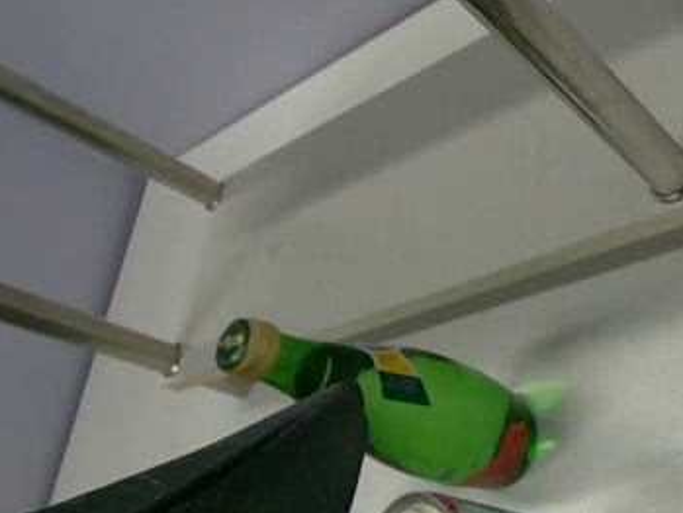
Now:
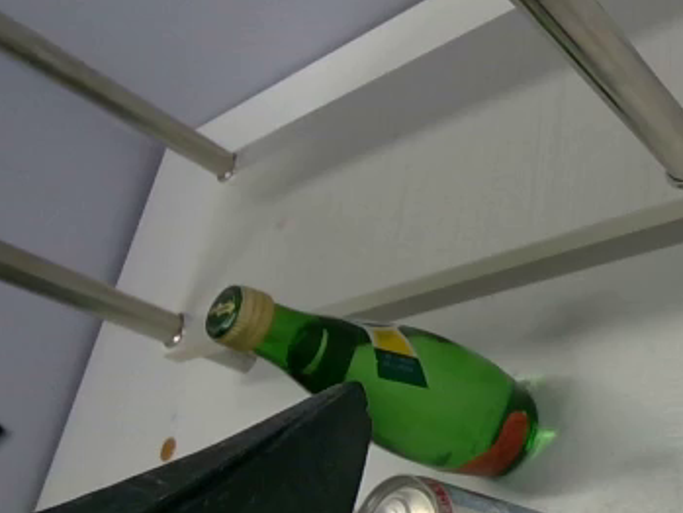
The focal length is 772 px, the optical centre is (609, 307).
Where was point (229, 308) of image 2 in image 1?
[238, 341]
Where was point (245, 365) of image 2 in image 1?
[243, 390]
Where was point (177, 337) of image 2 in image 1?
[175, 367]
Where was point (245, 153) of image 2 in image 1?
[232, 182]
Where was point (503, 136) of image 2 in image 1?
[489, 157]
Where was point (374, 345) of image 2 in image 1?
[378, 368]
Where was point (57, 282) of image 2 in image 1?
[55, 320]
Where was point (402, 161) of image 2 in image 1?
[390, 185]
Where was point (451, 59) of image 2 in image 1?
[433, 83]
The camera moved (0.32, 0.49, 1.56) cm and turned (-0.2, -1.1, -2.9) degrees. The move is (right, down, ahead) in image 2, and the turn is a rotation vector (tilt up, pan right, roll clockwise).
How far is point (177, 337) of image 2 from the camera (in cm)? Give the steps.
Same point in image 1: (175, 367)
Lens distortion: small
With the camera's turn undone = (175, 367) rotated by (0.2, 1.1, 2.9) degrees = (192, 342)
Shift in x = 192 - 177 = 15 px
Pixels from centre = 192 - 609 = -417 px
Depth = (focal length · move right - pixels from centre · move ahead) / shift = (772 · 0.32 - (-417) · 1.56) / 15 = (247.04 - (-650.52)) / 15 = 897.56 / 15 = 59.8 cm
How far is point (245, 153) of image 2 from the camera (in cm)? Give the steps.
Same point in image 1: (232, 182)
Lens distortion: small
With the camera's turn undone = (232, 182) rotated by (0.2, 1.1, 2.9) degrees = (257, 162)
Shift in x = 257 - 245 = 12 px
Pixels from centre = 257 - 609 = -352 px
Depth = (focal length · move right - pixels from centre · move ahead) / shift = (772 · 0.32 - (-352) · 1.56) / 12 = (247.04 - (-549.12)) / 12 = 796.16 / 12 = 66.3 cm
